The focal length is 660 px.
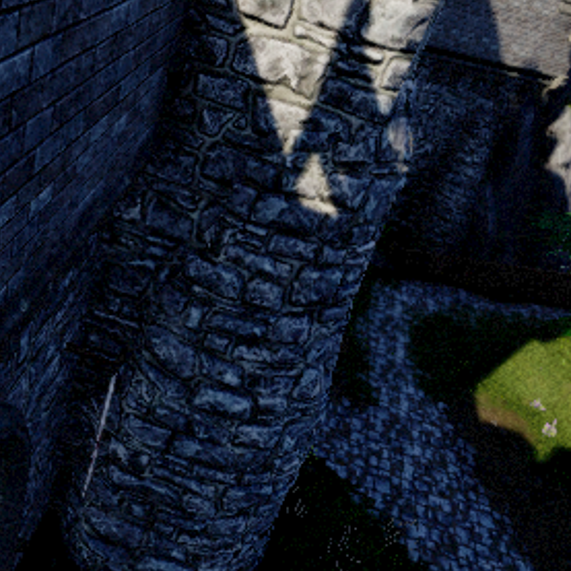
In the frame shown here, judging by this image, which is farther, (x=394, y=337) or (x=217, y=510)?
(x=394, y=337)

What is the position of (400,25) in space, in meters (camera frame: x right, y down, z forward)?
(1.25, -2.92, 7.90)

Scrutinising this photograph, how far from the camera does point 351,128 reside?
8529 mm

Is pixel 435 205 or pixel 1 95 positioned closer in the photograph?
pixel 1 95

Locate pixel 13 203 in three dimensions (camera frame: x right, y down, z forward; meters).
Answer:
(-1.83, -0.54, 4.28)

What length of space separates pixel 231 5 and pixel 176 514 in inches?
322

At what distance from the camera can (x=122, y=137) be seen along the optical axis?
6.73 meters

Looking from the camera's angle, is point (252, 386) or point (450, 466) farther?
point (450, 466)

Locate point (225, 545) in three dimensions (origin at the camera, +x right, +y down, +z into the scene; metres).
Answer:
(-1.14, 4.79, 11.76)

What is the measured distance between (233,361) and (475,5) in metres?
19.4

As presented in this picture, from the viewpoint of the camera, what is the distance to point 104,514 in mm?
11656

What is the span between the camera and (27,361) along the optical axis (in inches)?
306

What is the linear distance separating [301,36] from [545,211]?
22704 millimetres

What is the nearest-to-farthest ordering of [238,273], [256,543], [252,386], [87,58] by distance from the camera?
[87,58] < [238,273] < [252,386] < [256,543]

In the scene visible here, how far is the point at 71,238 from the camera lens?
6.02 m

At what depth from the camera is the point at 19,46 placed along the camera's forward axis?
363 cm

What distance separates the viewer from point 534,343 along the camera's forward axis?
24152 millimetres

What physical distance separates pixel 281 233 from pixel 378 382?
40.7 ft

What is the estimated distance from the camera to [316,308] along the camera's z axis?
980 cm

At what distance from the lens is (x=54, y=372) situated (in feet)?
31.0

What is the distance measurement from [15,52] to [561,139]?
29837 millimetres

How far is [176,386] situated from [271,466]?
7.19 ft

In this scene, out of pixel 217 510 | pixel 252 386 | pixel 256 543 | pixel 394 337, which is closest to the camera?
pixel 252 386
